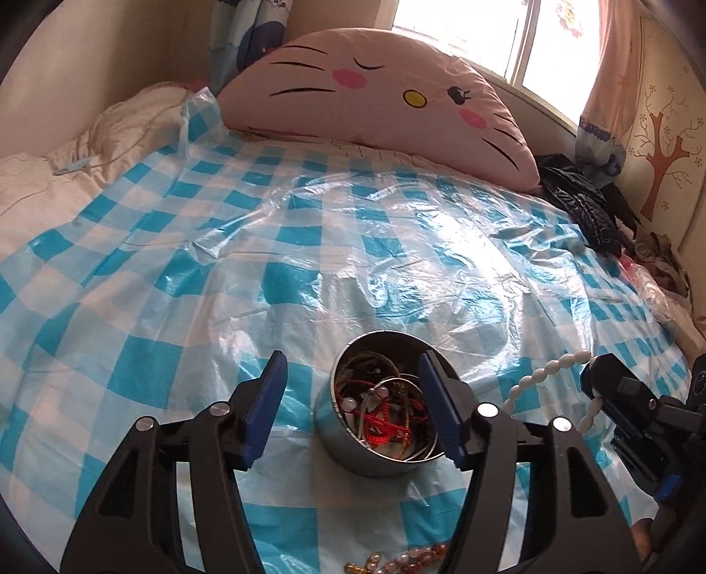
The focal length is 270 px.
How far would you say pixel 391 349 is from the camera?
200mm

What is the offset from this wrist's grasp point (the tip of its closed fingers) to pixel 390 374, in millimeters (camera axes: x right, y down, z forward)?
(30, 29, 62)

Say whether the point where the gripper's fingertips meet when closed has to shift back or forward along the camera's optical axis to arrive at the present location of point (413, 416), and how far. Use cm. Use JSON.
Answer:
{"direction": "forward", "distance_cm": 4.5}

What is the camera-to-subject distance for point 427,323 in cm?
26.4

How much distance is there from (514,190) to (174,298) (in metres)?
0.953

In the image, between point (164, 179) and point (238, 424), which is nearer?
point (238, 424)

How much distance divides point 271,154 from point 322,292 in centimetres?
50.5

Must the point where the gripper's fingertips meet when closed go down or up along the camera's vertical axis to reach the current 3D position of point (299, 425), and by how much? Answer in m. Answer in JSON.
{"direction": "down", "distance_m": 0.059}

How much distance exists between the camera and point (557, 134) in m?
0.856

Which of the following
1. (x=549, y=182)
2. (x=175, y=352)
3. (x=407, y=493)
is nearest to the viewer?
(x=407, y=493)

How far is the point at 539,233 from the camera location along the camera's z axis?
0.532 metres

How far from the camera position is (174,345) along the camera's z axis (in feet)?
0.597

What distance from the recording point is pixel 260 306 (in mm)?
228

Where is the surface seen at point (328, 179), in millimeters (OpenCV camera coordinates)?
(-46, -226, 541)

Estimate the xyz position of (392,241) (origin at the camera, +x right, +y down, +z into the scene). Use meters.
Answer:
(0.059, -0.066, 0.381)

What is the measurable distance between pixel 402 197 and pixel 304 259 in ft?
1.077

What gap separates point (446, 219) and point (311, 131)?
48.0cm

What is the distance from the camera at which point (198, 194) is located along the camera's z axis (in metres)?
0.382

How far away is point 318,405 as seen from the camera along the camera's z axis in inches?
6.84

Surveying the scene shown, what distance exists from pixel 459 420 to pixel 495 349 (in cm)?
20.7

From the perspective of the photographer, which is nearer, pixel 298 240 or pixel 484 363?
pixel 484 363

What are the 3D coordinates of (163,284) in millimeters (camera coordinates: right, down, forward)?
(-180, -3, 217)

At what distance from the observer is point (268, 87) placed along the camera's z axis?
568 mm

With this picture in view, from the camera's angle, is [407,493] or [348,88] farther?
[348,88]

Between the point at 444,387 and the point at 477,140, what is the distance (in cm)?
84.1

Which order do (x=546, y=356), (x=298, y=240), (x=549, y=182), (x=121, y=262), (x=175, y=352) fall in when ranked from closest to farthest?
(x=175, y=352) → (x=121, y=262) → (x=546, y=356) → (x=298, y=240) → (x=549, y=182)

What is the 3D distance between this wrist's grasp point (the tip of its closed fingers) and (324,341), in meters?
0.096
